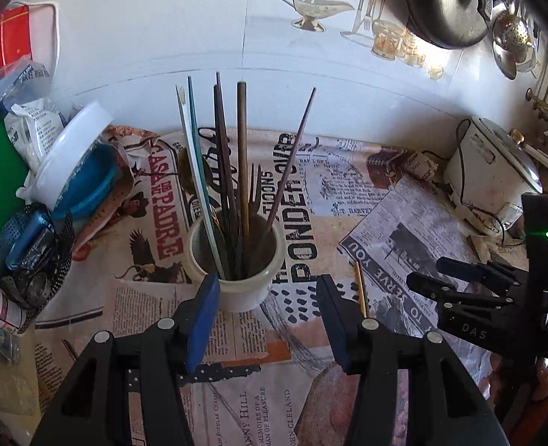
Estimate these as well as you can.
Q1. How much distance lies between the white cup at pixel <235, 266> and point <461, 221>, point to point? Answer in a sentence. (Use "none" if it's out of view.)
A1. distance from the white cup at pixel <235, 266> to point <461, 221> is roughly 20.3 inches

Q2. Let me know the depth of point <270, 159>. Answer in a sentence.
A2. Point <270, 159> appears at a camera distance of 16.9 inches.

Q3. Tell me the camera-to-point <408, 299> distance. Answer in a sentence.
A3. From the viewpoint of this photo, point <408, 299> is 11.0 inches away.

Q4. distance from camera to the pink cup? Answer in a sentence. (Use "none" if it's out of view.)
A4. none

